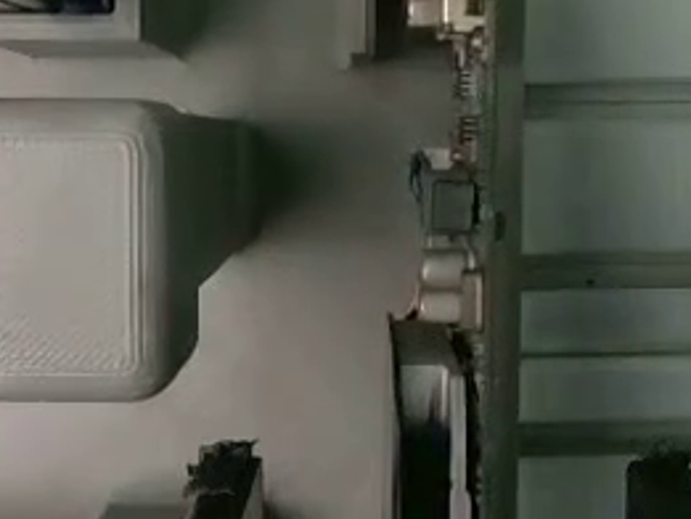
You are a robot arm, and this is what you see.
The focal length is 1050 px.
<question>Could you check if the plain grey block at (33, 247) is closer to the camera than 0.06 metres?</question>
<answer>no</answer>
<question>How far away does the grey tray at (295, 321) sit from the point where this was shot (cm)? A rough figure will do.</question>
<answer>24 centimetres</answer>
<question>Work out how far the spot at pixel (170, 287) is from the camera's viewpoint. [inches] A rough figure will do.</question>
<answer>4 inches</answer>
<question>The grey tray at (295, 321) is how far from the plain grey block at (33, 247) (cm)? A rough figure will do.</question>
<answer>15 centimetres</answer>
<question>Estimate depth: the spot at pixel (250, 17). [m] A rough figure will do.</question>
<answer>0.23 metres</answer>
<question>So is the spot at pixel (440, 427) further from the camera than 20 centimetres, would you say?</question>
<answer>no</answer>
